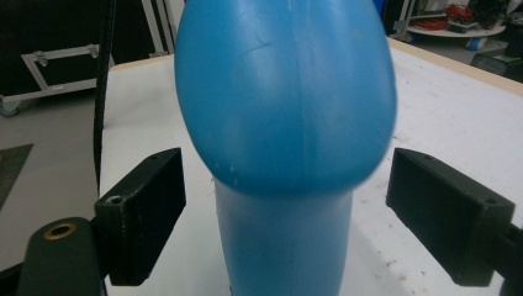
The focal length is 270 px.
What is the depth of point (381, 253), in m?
0.184
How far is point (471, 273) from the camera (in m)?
0.069
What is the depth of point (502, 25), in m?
2.109
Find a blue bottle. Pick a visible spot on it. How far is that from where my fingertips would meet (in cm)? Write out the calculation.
Where the fingertips would meet: pixel (282, 163), depth ≈ 11.2 cm
Blue bottle: pixel (285, 89), depth ≈ 4.6 cm
Forward = object depth − fingertip depth = 4.6 − 11.2 = -6.6 cm
Right of the fingertips ≈ -0.5 cm
Down from the fingertips ≈ -1.7 cm
Total distance = √(forward² + right² + down²) = √((-6.6)² + (-0.5)² + (-1.7)²) = 6.8 cm
